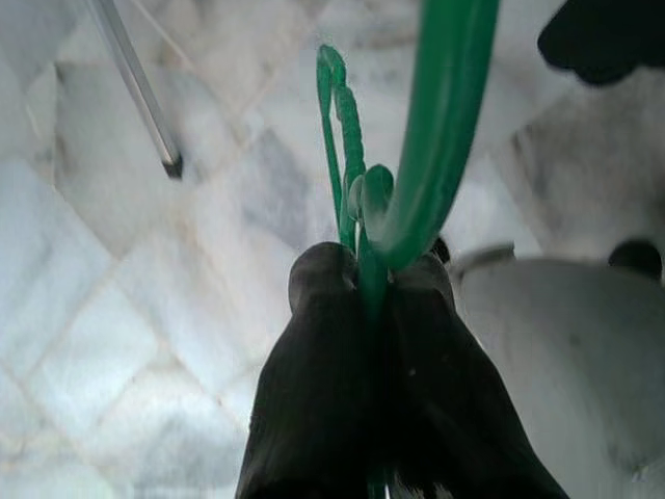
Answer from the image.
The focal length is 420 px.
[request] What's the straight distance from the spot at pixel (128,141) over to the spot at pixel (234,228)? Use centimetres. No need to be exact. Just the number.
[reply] 21
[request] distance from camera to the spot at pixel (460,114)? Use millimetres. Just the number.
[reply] 66
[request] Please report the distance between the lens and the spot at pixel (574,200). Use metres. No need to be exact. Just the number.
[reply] 0.57
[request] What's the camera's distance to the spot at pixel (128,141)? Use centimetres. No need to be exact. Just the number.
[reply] 64
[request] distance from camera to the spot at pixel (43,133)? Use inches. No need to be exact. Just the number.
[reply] 26
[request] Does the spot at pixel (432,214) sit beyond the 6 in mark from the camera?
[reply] No.
